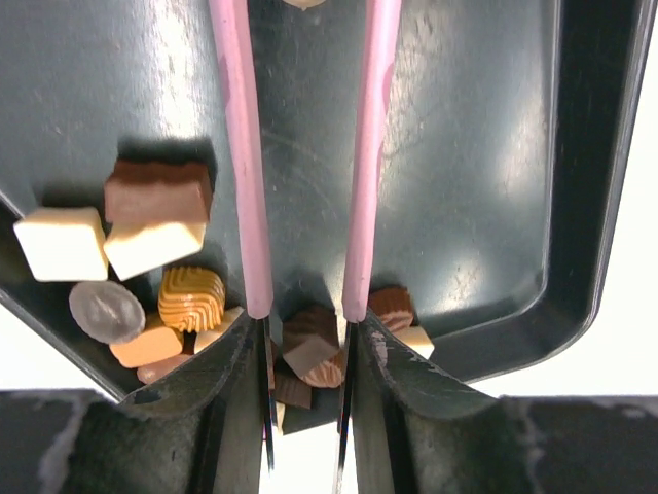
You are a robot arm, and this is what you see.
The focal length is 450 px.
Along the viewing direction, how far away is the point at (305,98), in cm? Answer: 15.7 centimeters.
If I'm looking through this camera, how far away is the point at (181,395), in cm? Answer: 7.0 centimeters.
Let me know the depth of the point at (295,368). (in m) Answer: 0.216 meters.
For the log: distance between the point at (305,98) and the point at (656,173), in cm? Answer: 16.3 centimeters.
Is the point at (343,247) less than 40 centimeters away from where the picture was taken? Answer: Yep.
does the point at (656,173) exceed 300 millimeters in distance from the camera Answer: Nope.
